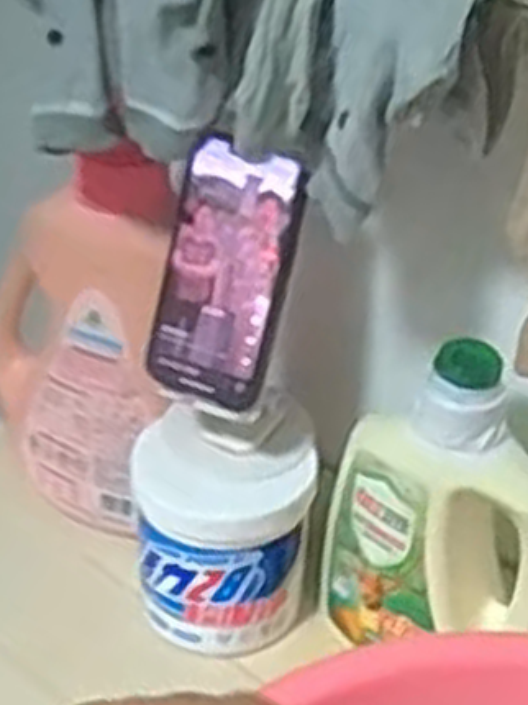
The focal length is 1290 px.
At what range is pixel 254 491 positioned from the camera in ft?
2.58

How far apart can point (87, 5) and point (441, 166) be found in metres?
0.30

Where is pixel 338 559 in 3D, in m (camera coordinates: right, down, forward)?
(0.046, 0.128, 0.788)

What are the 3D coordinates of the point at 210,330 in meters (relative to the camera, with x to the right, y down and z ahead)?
(-0.031, -0.012, 0.749)

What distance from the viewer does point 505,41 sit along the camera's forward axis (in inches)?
22.75

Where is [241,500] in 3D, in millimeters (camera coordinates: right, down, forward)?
(-13, 91, 784)

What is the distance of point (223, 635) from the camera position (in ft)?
2.65

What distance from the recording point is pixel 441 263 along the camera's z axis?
2.957 ft

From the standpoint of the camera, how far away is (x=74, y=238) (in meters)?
0.81

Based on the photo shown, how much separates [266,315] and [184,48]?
0.16 metres

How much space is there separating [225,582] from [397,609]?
106 millimetres

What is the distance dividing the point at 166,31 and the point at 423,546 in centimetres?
31.0

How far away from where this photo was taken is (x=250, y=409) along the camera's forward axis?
29.44 inches

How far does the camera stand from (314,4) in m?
0.59

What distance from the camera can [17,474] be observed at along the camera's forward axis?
2.985ft

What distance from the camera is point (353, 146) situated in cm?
61.0

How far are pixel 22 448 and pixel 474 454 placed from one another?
35.5 centimetres
